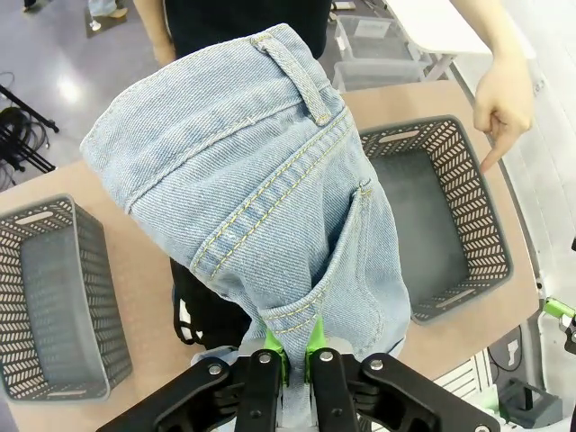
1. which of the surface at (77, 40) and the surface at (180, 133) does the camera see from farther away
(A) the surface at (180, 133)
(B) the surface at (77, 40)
B
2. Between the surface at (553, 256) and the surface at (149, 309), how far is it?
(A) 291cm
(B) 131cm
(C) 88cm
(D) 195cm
D
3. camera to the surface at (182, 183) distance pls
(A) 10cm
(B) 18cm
A
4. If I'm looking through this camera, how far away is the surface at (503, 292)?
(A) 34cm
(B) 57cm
B
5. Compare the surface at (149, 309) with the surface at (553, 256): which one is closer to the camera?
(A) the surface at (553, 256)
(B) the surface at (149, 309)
B
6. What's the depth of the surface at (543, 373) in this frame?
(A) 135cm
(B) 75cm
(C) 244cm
A
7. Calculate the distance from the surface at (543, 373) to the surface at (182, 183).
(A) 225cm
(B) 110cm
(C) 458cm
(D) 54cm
A
